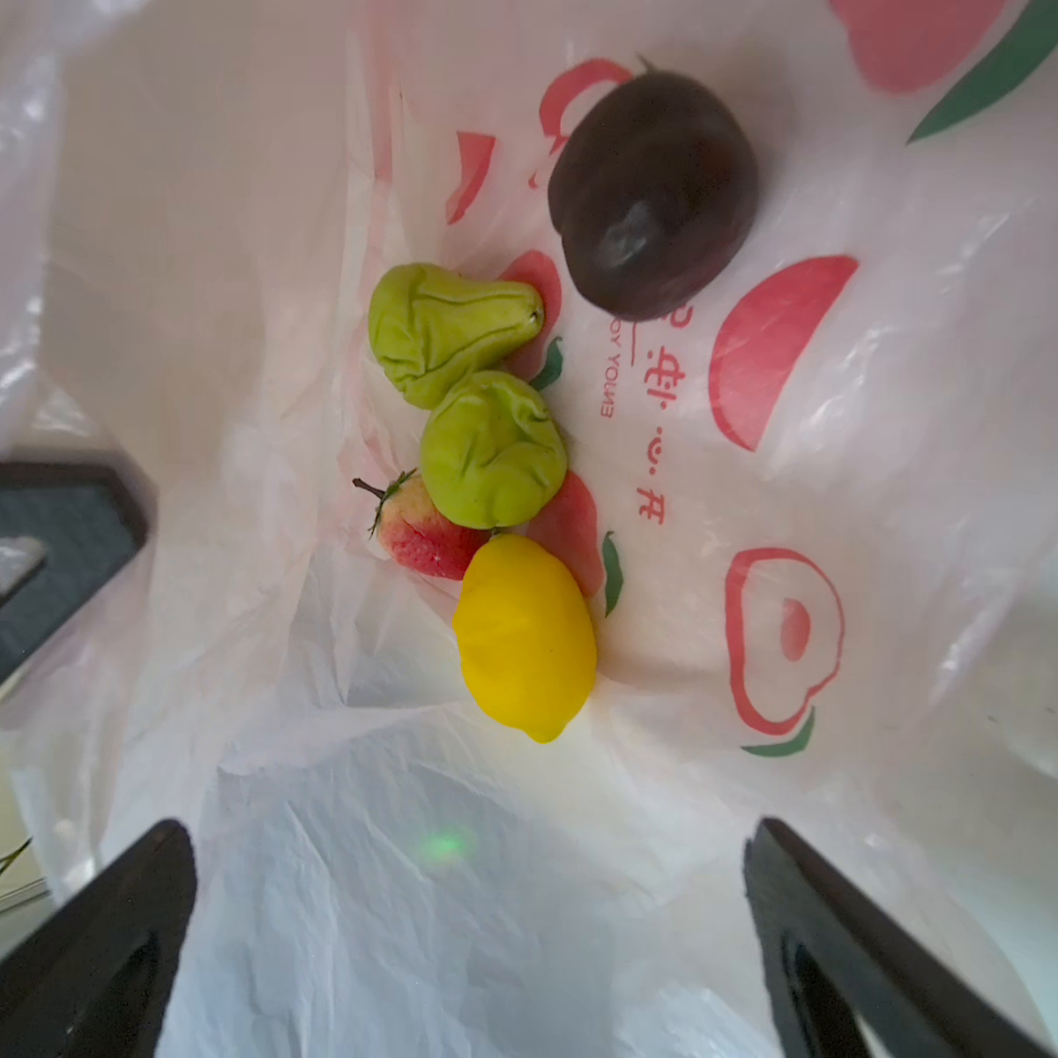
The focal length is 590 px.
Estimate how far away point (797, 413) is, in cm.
18.2
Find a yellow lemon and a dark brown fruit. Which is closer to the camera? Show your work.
Yellow lemon: pixel (523, 637), depth ≈ 25.3 cm
Dark brown fruit: pixel (652, 191), depth ≈ 16.9 cm
Depths: 16.9 < 25.3
Closer: dark brown fruit
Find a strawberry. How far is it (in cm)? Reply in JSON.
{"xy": [419, 537], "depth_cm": 29.5}
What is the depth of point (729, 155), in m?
0.17
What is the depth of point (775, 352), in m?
0.18
